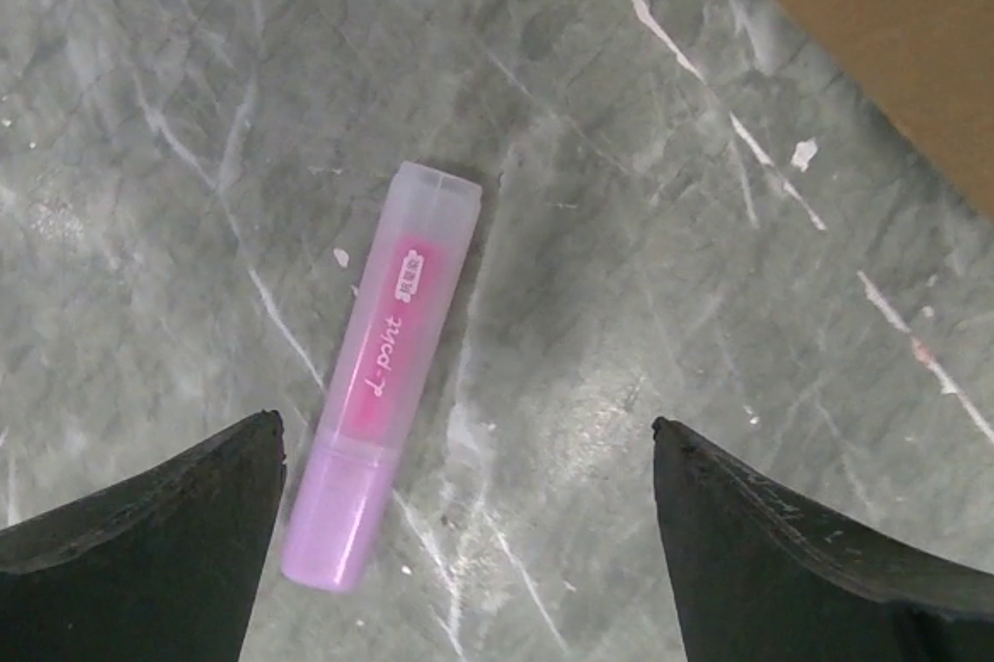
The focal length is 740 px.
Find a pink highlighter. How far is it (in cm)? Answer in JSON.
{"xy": [383, 365], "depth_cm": 18.9}
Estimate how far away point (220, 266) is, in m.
0.197
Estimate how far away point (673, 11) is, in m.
0.188
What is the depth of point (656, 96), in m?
0.193
